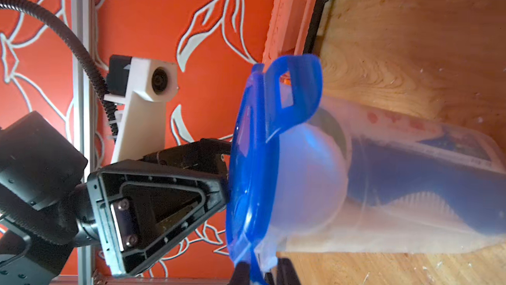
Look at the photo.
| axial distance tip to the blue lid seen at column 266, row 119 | 2.2 cm |
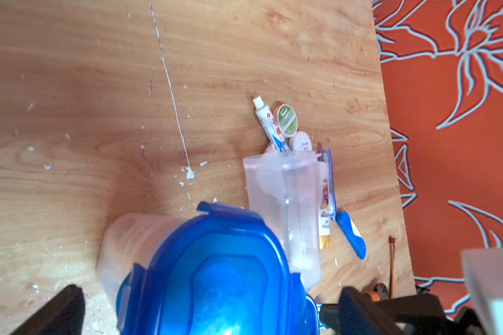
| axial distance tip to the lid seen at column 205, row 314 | 0.5 cm |
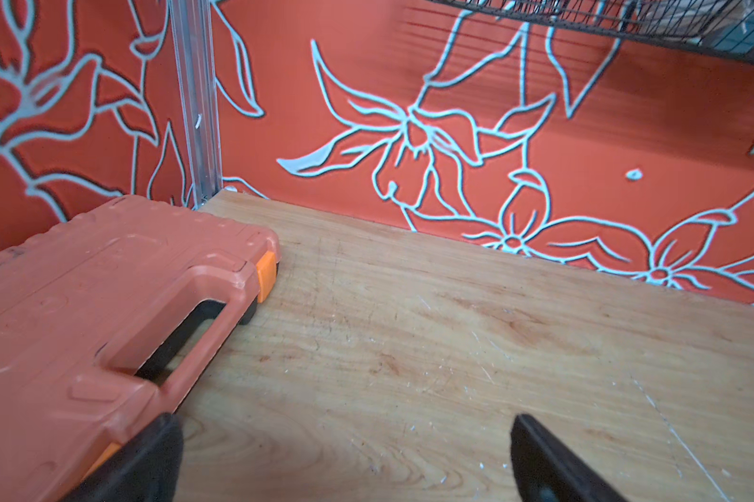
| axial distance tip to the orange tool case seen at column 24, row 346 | 8.2 cm |
